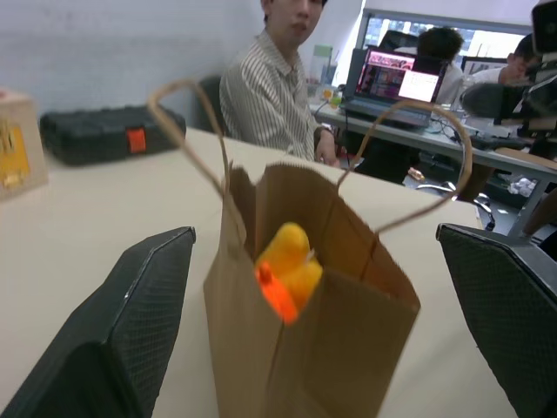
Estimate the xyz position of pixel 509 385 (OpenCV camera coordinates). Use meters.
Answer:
(0.050, 0.038, 0.072)

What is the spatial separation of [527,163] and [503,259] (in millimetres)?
1269

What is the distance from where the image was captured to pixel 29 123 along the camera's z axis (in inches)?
22.05

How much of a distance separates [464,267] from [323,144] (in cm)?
121.9

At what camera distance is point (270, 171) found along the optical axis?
34.0cm

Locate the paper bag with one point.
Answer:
[304,330]

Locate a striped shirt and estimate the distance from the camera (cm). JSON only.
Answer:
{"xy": [271, 91], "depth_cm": 114.3}

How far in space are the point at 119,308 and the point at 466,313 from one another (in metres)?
0.082

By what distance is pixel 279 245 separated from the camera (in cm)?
31.6

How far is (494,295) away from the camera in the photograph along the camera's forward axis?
7.6cm

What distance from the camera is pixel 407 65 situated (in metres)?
1.362

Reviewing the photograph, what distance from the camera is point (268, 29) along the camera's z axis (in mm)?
1108

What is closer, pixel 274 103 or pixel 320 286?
pixel 320 286

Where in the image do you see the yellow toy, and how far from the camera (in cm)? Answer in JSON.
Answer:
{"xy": [287, 254], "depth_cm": 31.2}

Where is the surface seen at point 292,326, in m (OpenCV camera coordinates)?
(0.008, 0.057, 0.163)

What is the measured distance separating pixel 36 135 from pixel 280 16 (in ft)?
2.570

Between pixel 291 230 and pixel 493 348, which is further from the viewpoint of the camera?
pixel 291 230

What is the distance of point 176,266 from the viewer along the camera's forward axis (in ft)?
0.281

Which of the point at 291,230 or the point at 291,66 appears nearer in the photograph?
the point at 291,230

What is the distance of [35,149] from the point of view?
0.579 meters
